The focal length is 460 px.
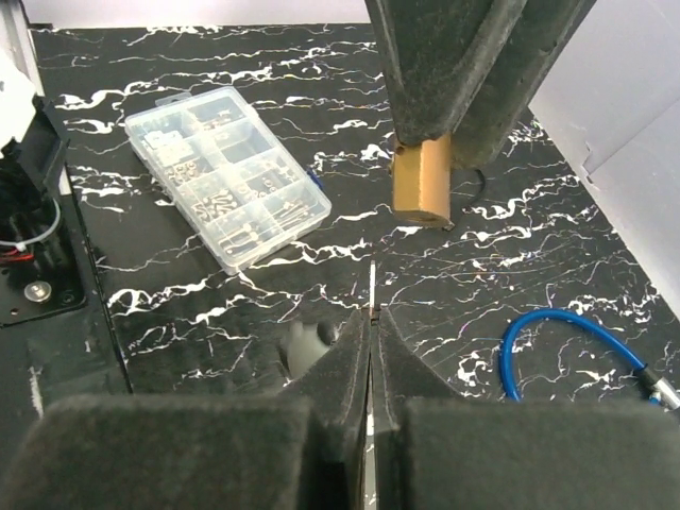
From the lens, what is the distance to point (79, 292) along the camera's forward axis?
442 mm

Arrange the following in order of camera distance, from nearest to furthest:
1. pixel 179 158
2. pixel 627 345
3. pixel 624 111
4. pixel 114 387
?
1. pixel 114 387
2. pixel 179 158
3. pixel 627 345
4. pixel 624 111

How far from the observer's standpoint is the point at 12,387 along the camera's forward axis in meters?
0.397

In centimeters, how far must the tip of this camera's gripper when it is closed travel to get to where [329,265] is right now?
38.3

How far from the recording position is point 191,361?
44.3 cm

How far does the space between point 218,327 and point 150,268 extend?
0.300 ft

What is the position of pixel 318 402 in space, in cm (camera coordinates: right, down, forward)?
(-0.3, 2.4, 7.6)

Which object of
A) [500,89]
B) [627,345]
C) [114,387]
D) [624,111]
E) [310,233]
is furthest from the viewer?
[624,111]

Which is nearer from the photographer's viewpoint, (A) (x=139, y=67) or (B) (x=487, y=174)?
(A) (x=139, y=67)

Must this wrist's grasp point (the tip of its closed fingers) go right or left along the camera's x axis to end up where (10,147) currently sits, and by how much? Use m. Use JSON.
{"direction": "left", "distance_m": 0.232}

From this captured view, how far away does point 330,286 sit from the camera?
1.700ft

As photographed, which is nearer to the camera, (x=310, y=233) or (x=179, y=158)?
(x=179, y=158)

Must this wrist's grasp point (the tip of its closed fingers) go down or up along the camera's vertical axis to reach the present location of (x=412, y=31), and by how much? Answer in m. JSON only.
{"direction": "up", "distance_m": 0.070}

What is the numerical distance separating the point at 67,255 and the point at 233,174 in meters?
0.175

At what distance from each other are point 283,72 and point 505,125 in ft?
1.936

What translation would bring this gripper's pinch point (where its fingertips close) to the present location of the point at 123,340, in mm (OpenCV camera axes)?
(-201, 59, 287)

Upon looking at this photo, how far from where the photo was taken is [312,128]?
0.624 meters

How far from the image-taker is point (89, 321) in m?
0.441

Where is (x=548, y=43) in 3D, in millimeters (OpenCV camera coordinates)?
(56, -57, 120)

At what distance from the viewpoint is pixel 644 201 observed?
673 mm

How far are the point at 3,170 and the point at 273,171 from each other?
24.4cm

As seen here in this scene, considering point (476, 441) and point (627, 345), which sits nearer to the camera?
point (476, 441)

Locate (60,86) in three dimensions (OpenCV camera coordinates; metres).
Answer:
(-0.318, -0.192, 0.551)

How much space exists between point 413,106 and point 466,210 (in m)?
0.549

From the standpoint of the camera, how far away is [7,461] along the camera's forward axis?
372mm

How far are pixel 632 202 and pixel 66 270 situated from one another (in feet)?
2.500

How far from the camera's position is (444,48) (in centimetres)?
10.0
